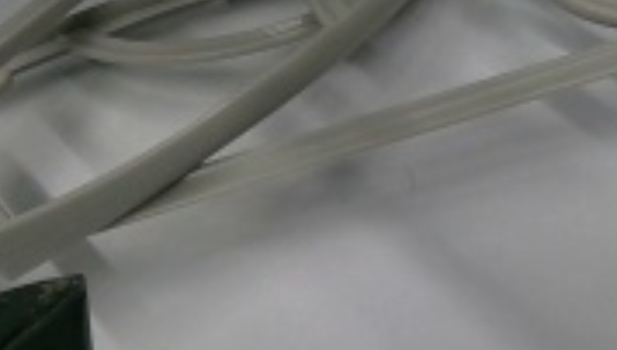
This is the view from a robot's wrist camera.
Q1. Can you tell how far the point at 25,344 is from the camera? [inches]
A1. 2.8 in

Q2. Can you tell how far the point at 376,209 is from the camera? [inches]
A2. 7.9 in

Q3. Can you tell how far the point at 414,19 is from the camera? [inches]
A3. 9.8 in

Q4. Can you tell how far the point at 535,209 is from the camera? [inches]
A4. 7.6 in

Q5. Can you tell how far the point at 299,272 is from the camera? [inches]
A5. 7.6 in

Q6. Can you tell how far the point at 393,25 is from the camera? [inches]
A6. 9.8 in

